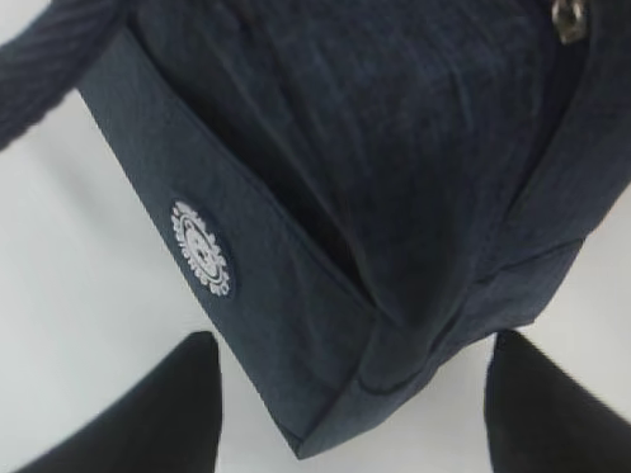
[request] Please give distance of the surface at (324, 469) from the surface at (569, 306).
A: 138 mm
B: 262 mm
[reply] A
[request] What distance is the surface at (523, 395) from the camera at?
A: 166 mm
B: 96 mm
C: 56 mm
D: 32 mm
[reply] B
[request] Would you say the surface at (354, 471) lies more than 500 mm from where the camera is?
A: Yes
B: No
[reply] B
